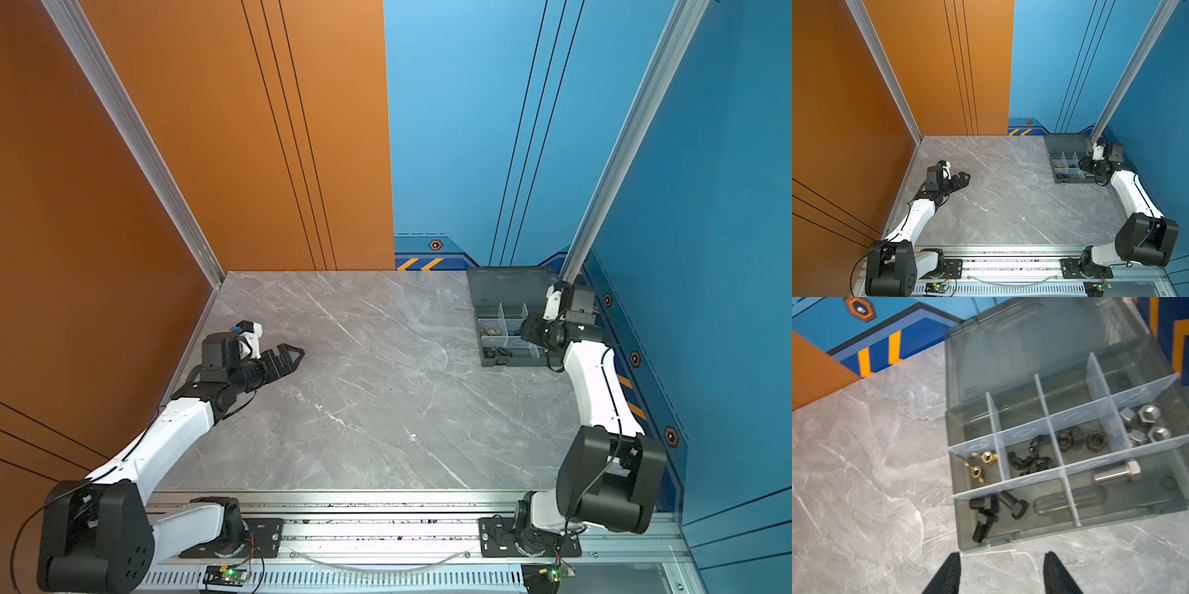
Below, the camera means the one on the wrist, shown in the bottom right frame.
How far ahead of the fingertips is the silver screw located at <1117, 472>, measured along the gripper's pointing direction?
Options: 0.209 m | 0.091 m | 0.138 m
0.138 m
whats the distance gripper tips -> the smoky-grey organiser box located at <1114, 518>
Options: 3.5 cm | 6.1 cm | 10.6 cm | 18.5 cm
18.5 cm
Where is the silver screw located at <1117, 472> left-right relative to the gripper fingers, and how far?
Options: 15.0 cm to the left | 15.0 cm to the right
15.0 cm to the right
